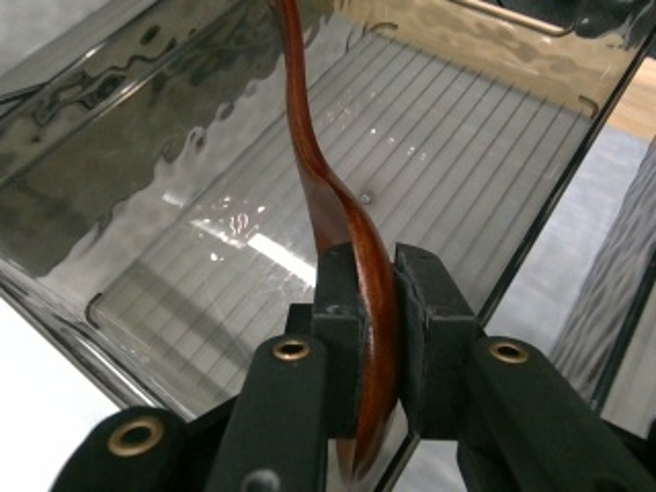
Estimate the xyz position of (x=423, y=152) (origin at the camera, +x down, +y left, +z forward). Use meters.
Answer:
(-0.050, -0.051, 0.238)

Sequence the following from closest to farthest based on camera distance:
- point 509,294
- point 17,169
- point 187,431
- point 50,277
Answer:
point 187,431 → point 17,169 → point 509,294 → point 50,277

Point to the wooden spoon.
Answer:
[326, 195]

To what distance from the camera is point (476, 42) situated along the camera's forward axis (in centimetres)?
25.8

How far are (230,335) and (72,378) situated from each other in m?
0.070

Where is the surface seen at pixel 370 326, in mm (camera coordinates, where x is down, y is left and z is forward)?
(15, -8, 81)

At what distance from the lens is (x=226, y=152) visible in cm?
24.3

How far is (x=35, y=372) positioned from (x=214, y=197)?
113mm

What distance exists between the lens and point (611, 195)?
217mm

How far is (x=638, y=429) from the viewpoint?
166 mm

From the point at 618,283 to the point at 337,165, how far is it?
0.465 feet

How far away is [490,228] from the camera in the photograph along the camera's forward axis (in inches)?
8.34

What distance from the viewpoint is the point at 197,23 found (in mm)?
209

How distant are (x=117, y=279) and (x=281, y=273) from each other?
0.080 meters

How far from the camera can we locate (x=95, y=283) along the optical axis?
8.40 inches

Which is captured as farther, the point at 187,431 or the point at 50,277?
the point at 50,277

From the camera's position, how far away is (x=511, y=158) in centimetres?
23.1

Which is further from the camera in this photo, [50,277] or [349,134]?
[349,134]
